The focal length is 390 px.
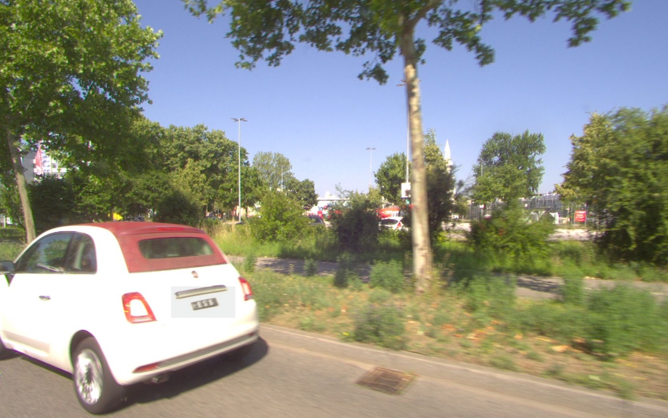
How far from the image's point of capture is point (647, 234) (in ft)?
30.7

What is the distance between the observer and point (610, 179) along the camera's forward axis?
10.4m

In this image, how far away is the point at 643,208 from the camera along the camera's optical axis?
9.23m

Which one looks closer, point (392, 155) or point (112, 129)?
point (112, 129)

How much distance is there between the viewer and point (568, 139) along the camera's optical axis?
17.3 meters

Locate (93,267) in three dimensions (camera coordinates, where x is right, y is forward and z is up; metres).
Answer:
(-1.97, 3.18, -0.46)

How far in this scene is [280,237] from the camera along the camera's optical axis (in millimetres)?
16752

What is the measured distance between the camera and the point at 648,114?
33.7 feet

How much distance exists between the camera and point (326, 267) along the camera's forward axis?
1243 cm

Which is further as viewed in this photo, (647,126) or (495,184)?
(495,184)

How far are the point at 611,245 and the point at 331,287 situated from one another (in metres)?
8.62

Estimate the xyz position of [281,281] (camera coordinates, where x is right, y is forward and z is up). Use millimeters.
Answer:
(-1198, 8813, -1600)

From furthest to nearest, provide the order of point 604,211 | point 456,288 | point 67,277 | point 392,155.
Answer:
point 392,155 → point 604,211 → point 456,288 → point 67,277

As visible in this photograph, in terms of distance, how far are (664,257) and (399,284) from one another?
24.4ft

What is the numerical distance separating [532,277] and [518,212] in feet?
6.28

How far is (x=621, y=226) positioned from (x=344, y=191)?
30.5ft

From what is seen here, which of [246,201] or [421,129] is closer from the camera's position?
[421,129]

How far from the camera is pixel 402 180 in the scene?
3634 centimetres

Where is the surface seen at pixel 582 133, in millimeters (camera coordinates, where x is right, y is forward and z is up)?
(11025, 16979, 3193)

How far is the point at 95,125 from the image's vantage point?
1292 cm

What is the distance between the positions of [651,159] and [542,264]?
11.6 feet

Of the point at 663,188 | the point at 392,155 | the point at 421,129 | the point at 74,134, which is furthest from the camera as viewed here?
the point at 392,155

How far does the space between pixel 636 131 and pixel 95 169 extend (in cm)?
1652
